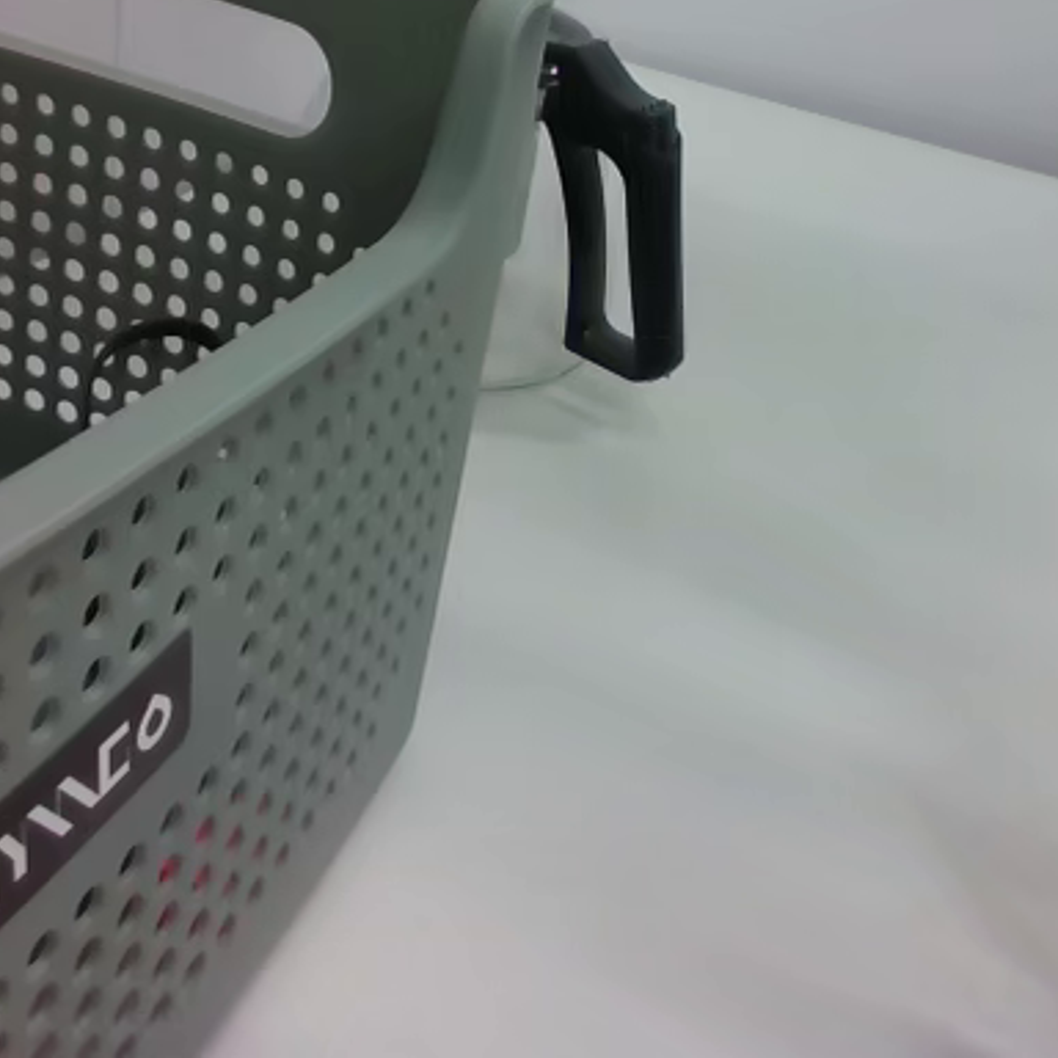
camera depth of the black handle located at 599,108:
0.527 meters.
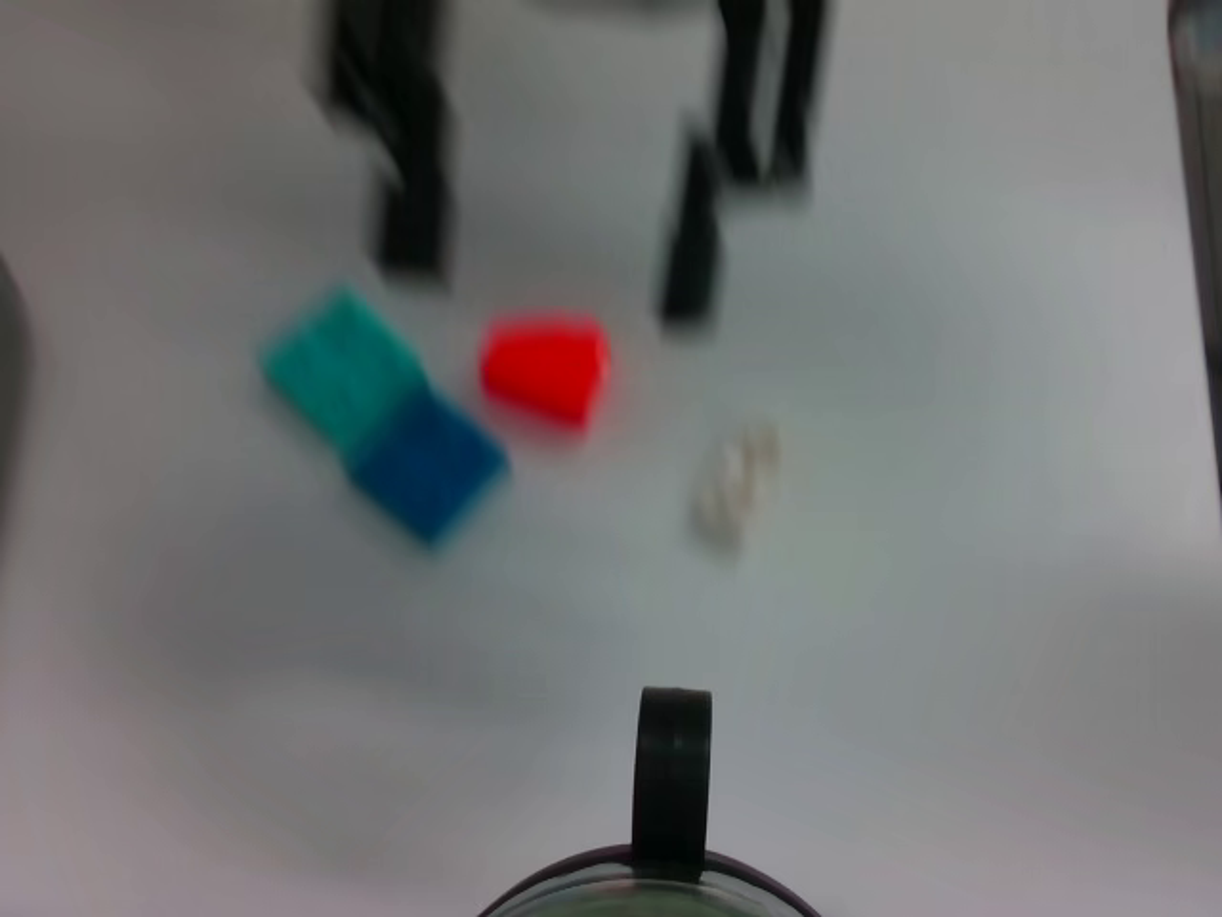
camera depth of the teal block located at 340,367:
0.321 meters.
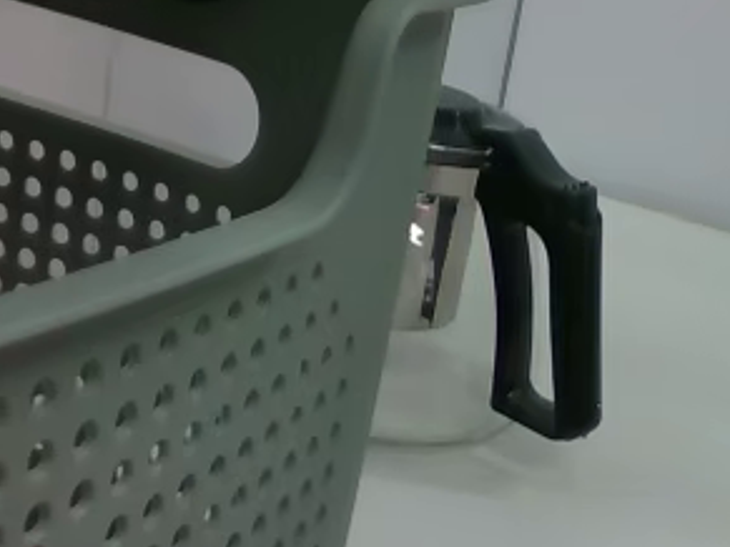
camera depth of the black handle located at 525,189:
0.527 meters.
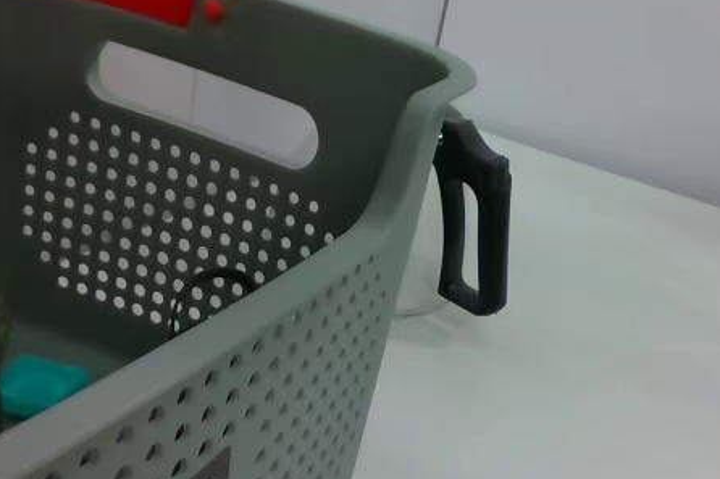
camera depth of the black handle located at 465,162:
0.540 meters.
